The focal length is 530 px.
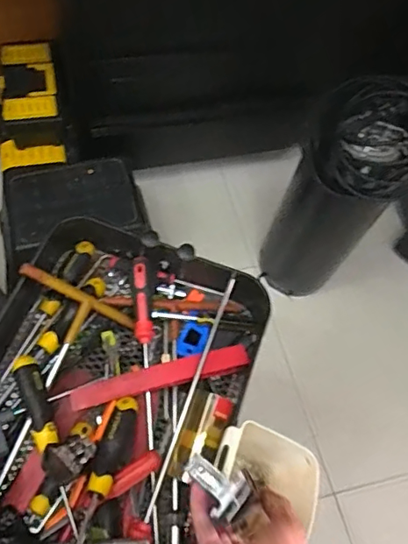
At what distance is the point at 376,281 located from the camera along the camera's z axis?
165.7 centimetres

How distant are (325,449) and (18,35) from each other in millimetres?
1548

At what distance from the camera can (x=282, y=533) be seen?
437 mm

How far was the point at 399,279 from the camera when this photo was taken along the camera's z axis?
1.622 meters

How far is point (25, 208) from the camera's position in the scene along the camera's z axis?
1303 millimetres

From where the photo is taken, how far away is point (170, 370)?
25.59 inches

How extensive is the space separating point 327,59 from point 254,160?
361mm

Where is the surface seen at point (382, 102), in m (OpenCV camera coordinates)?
(0.340, -0.328, 1.027)

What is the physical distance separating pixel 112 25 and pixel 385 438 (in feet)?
3.918

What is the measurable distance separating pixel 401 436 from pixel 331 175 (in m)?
0.739

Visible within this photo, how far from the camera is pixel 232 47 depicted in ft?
4.081

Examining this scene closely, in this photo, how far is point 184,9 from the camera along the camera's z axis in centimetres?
111.6

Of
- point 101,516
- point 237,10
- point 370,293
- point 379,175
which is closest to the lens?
point 101,516

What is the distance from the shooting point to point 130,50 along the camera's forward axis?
1186 millimetres

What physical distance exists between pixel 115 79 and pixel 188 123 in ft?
0.833

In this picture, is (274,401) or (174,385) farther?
(274,401)

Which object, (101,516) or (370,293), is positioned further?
(370,293)

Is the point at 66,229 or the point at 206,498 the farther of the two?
the point at 66,229

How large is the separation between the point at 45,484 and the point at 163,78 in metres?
0.976

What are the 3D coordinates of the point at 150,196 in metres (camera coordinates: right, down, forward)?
(-0.161, -0.228, 1.580)

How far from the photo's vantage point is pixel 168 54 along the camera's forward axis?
121.3cm

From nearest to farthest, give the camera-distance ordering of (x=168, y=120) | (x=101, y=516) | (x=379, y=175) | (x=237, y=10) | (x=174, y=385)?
(x=101, y=516)
(x=174, y=385)
(x=379, y=175)
(x=237, y=10)
(x=168, y=120)

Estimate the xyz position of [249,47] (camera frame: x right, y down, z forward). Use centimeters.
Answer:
(11.0, -54.1, 125.2)
